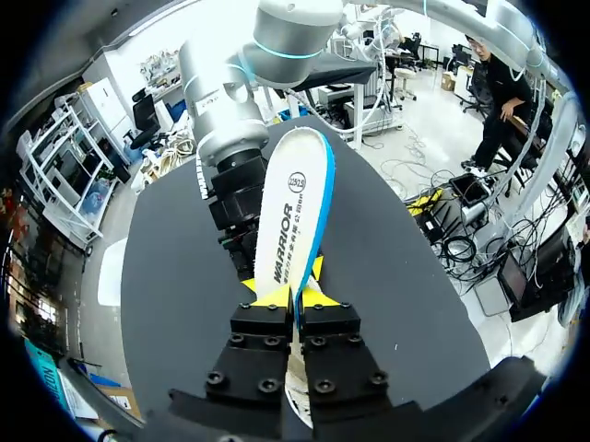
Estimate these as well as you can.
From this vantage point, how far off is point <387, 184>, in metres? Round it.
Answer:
0.36 m
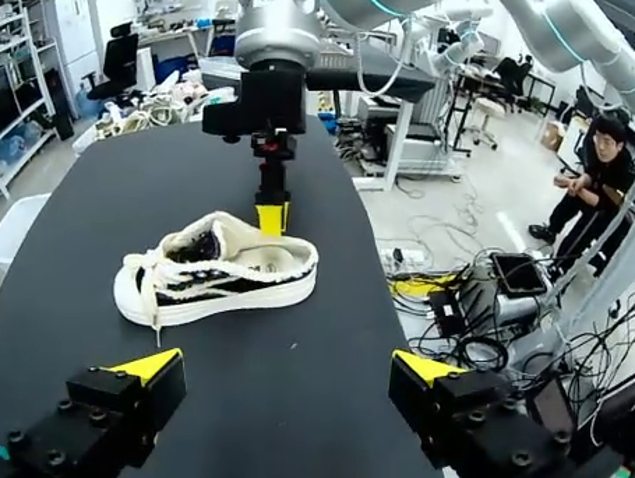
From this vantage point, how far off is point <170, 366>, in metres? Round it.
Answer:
0.09 m
